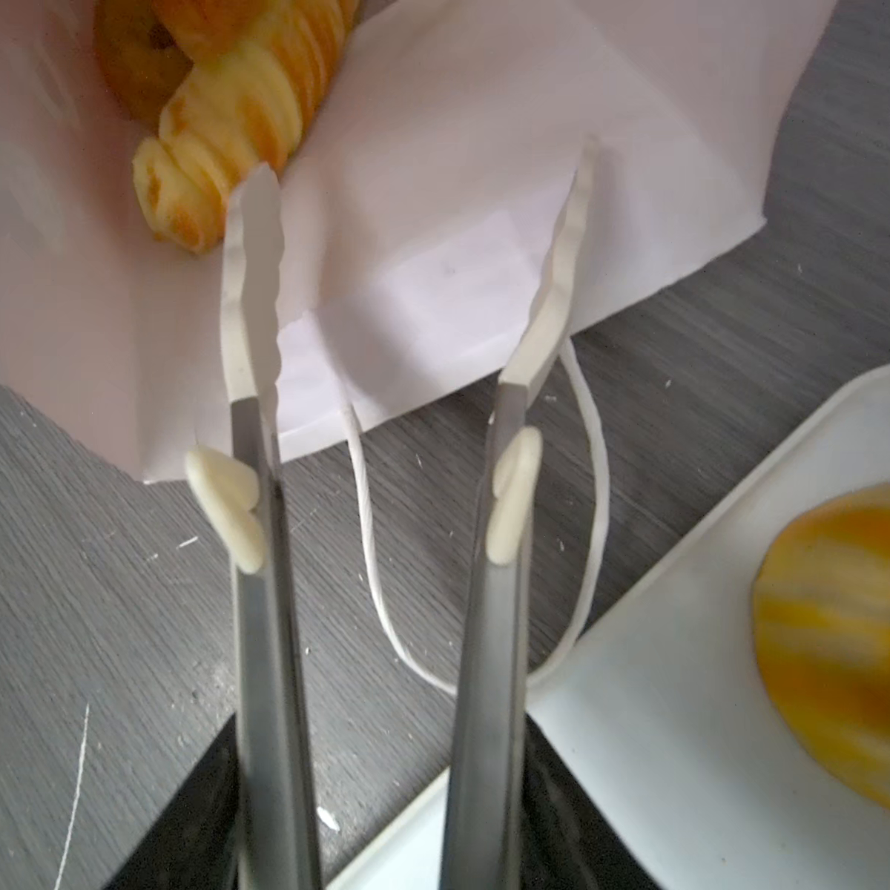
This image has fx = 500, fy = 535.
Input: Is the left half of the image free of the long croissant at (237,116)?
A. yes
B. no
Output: B. no
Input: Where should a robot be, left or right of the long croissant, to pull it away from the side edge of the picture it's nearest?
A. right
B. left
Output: A. right
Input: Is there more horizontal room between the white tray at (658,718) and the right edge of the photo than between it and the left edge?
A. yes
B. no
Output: B. no
